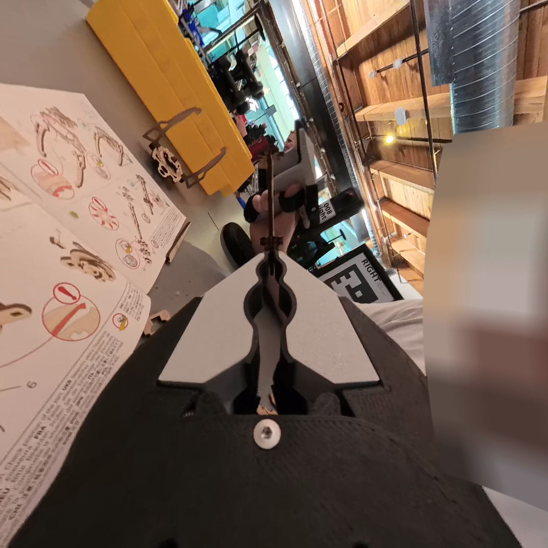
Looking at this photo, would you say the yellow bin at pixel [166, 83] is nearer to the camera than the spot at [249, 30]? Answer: Yes
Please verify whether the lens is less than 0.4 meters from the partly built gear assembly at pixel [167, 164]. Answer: Yes
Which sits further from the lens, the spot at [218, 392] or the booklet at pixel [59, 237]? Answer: The booklet at pixel [59, 237]
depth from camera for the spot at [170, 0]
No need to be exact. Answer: Roughly 271 centimeters
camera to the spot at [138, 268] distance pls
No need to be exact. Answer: Roughly 17 centimeters
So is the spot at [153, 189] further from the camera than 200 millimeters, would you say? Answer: Yes
